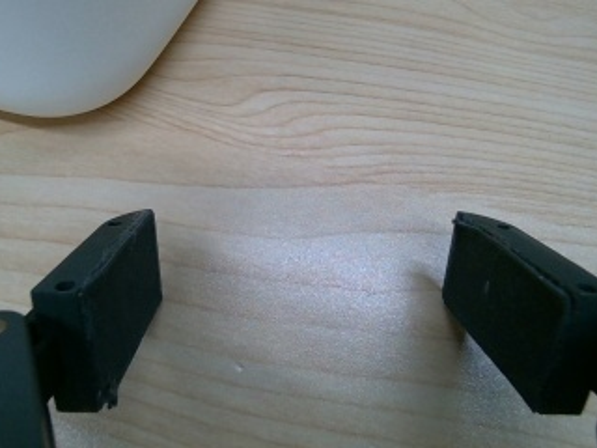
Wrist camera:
Could you estimate how far point (344, 174) is from the camera? Measure in cm. Answer in a sentence.
Answer: Judging by eye, point (344, 174) is 12.2cm from the camera.
Camera-to-point (588, 310) range? Measure in cm. Answer in a sentence.
Answer: Judging by eye, point (588, 310) is 6.2cm from the camera.
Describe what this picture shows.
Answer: Two black gripper fingers are held apart over a light wood-grain surface, with part of a smooth, rounded whitish object at the top left.
Give me the range from the camera to the point near (25, 49). Measure in cm. Answer in a sentence.
Answer: In this image, the depth of the point near (25, 49) is roughly 8.8cm.
Compute the depth of point (97, 77) in camera coordinates. Measure in cm. Answer in a sentence.
Answer: The estimated depth of point (97, 77) from the camera is 10.4cm.
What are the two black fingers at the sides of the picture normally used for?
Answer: Gripping and holding objects.
